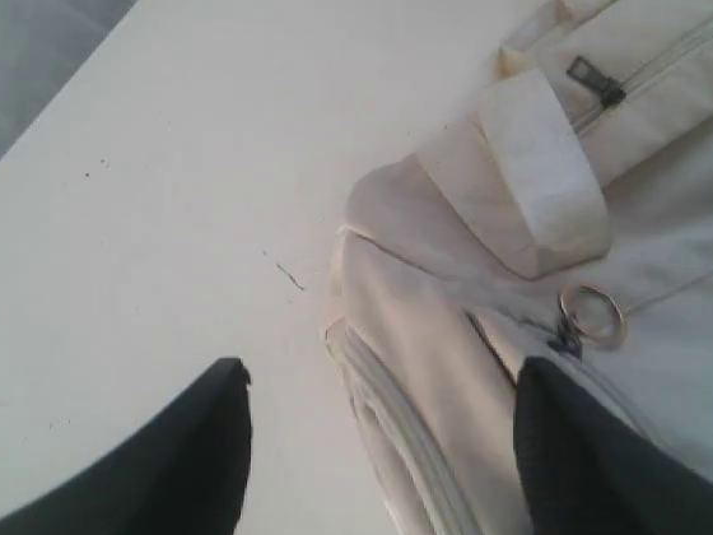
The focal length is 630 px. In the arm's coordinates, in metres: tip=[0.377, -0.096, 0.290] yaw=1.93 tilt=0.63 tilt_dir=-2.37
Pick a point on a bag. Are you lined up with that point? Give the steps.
Bag: pixel (595, 194)
Where the gripper would land if lowered straight down: (467, 386)
Error right in the picture ≈ 0.051 m
Error up in the picture ≈ 0.078 m
Picture right, in the arm's axes = (cos(yaw), sin(yaw)) = (cos(1.93), sin(1.93)) = (-0.352, 0.936)
Picture up, in the arm's axes = (-sin(yaw), cos(yaw)) = (-0.936, -0.352)
Move = error right × picture right + error up × picture up = 0.051 × (-0.352, 0.936) + 0.078 × (-0.936, -0.352) = (-0.091, 0.020) m
Goal = tip + move = (0.377, -0.096) + (-0.091, 0.020) = (0.286, -0.076) m
Distance to move = √((-0.091)² + 0.020²) = 0.093 m
Lined up (within 0.02 m)? 0.093 ≥ 0.02, so no
